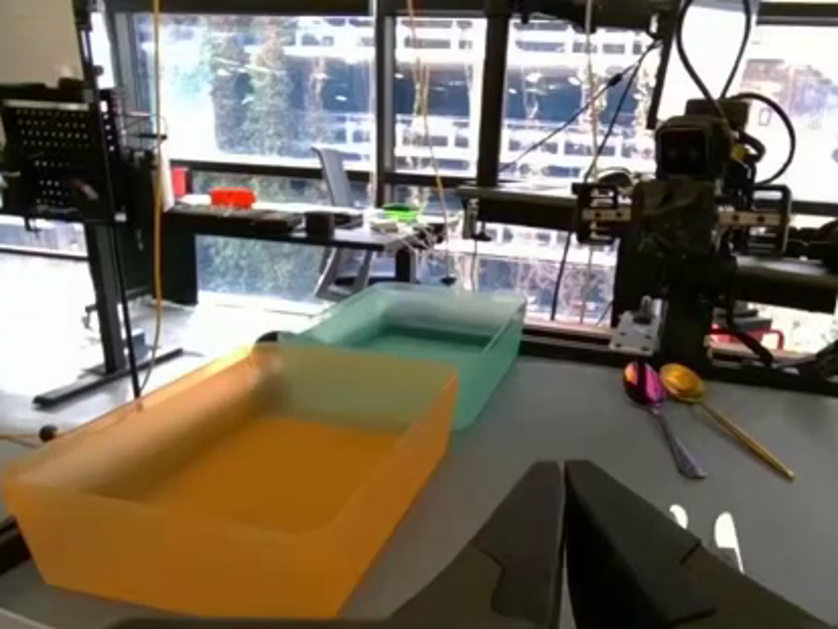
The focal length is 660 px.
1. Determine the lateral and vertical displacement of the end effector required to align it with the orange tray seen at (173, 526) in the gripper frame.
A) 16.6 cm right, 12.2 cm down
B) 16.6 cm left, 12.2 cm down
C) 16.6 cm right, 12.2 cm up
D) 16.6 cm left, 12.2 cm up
B
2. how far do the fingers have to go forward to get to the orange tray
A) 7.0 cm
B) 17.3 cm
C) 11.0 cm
B
